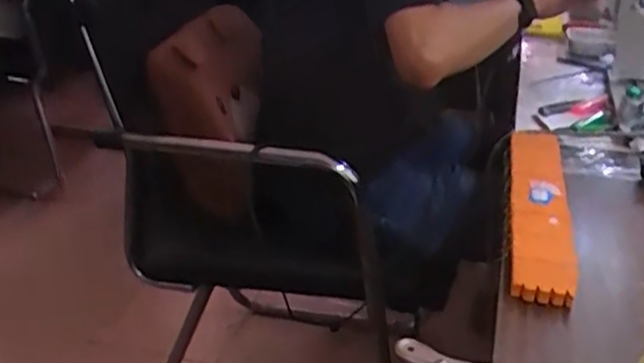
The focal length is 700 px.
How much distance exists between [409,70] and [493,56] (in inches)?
6.06

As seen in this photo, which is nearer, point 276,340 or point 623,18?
point 623,18

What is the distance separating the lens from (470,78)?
0.87m

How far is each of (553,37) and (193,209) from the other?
721 mm

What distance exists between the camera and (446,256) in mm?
1034

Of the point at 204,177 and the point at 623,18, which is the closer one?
the point at 623,18

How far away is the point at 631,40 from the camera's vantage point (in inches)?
36.15

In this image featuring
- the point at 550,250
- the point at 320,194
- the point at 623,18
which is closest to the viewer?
the point at 550,250

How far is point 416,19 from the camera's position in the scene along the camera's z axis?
76.3cm

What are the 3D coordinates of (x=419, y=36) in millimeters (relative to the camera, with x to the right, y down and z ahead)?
(106, -158, 772)

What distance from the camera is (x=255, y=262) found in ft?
3.49

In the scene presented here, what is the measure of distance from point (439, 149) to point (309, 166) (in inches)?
6.95

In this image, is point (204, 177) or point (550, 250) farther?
point (204, 177)

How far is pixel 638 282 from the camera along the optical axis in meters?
0.59

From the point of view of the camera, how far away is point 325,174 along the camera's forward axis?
98.0 centimetres

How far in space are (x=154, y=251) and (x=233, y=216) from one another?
0.22 m

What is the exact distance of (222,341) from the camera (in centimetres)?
154.6

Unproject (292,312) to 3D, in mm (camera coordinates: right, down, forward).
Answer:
(-71, 314, 1681)

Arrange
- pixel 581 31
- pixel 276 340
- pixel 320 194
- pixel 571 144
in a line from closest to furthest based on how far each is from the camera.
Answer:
pixel 571 144
pixel 320 194
pixel 581 31
pixel 276 340

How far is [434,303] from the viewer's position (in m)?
1.08

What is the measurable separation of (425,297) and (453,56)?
0.41 m

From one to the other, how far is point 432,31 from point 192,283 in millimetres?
562

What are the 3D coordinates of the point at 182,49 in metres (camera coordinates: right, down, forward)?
(-0.216, -0.204, 1.085)
